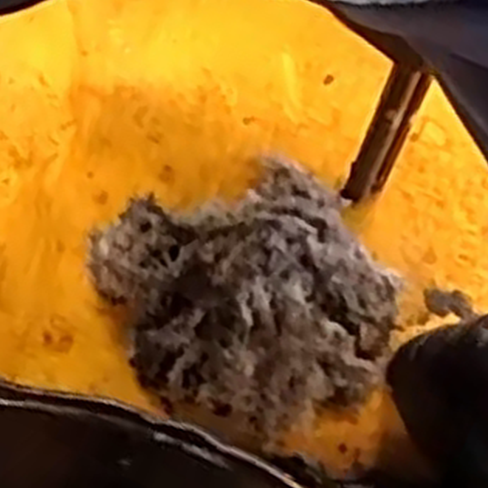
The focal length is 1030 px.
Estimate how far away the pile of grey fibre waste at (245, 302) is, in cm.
73.5
